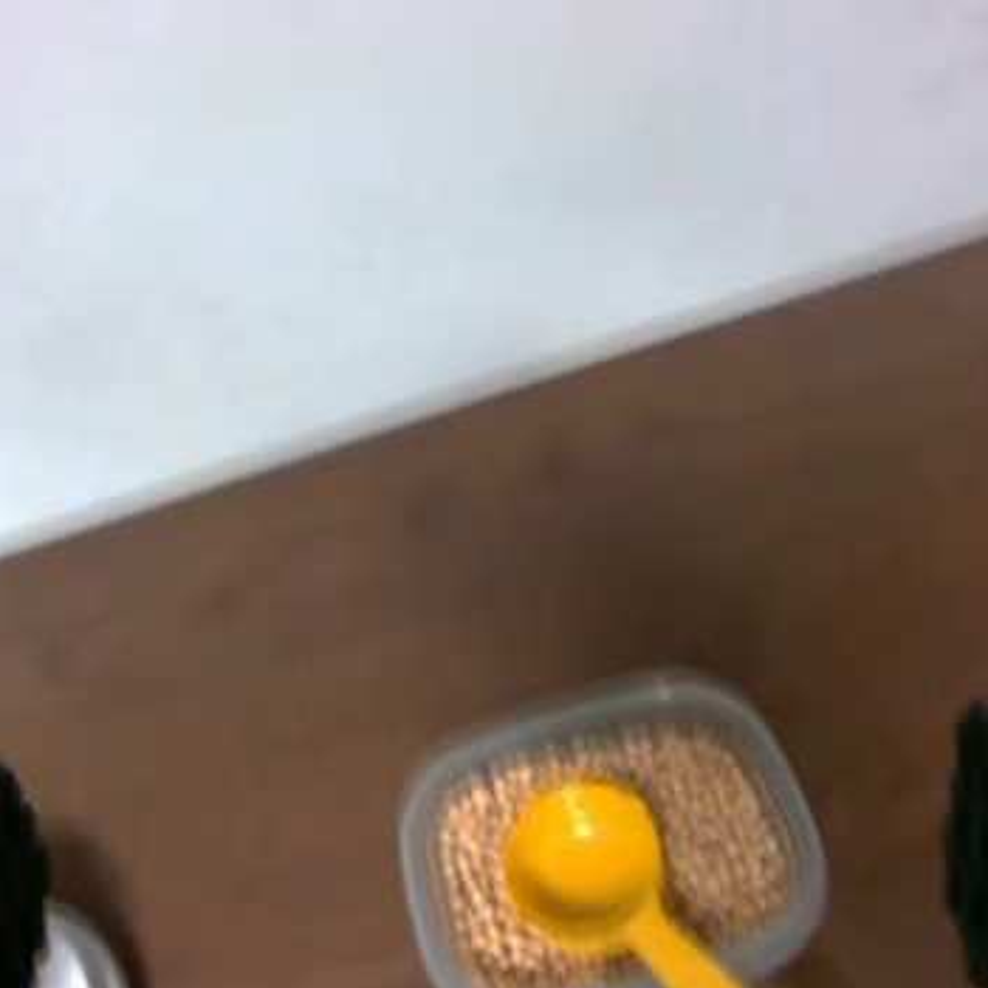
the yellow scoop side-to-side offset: 47 mm right.
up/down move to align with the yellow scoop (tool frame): 222 mm down.
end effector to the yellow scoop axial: 215 mm.
